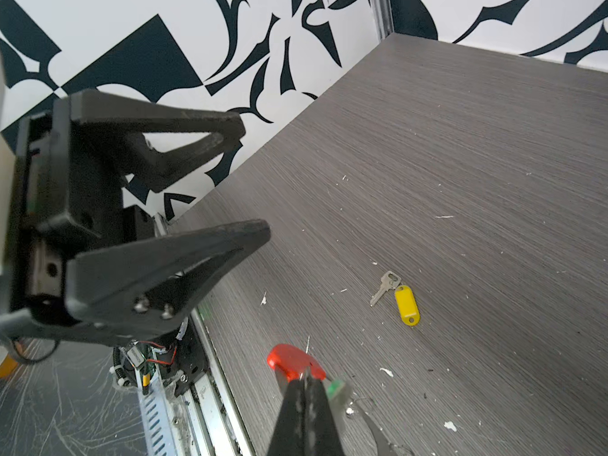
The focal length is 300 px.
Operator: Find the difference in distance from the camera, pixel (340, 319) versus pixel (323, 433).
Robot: 33.8 centimeters.
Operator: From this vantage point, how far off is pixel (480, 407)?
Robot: 30.4 centimeters.
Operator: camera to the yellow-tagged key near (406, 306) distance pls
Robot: 37.9 centimeters.
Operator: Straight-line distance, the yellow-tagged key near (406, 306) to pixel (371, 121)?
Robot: 37.1 centimeters.
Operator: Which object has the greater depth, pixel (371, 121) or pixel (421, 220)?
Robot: Pixel (371, 121).
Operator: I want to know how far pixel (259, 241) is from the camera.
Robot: 14.7 centimeters.
